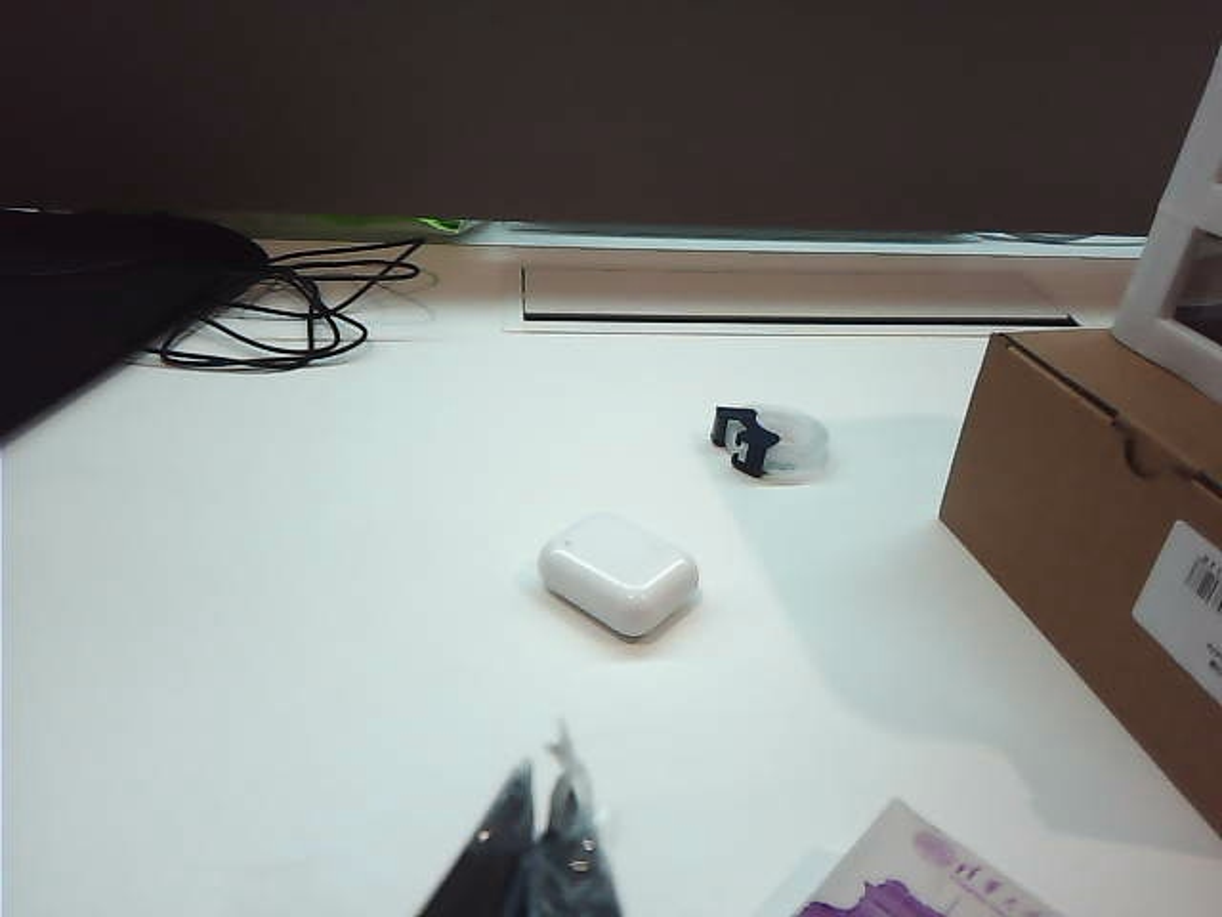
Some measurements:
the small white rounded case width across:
0.055 m
